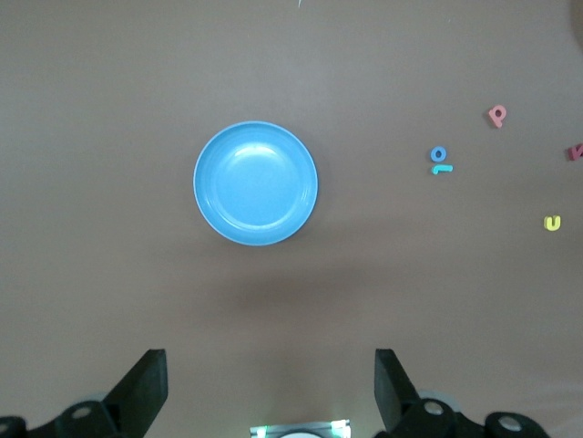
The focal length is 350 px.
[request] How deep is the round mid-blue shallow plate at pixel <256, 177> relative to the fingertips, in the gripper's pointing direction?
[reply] The round mid-blue shallow plate at pixel <256, 177>: 42.4 centimeters.
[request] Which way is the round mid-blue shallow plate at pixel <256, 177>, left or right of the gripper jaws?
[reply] The answer is left.
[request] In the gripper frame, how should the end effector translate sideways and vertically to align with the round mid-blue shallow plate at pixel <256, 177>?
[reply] The alignment correction needed for the round mid-blue shallow plate at pixel <256, 177> in gripper coordinates is 5.2 centimeters left and 10.0 centimeters up.
